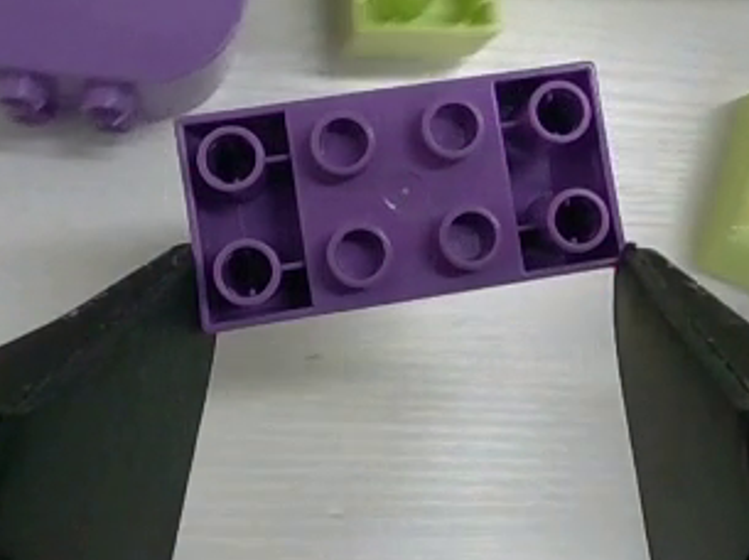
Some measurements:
Input: For a 2 centimetres opening, is the purple brick narrow enough? (Y/N)
Output: N.
Input: How long is the purple brick in actual size?
Output: ~6.2 centimetres.
Input: Say the depth of the purple brick.
Output: ~14.0 centimetres.
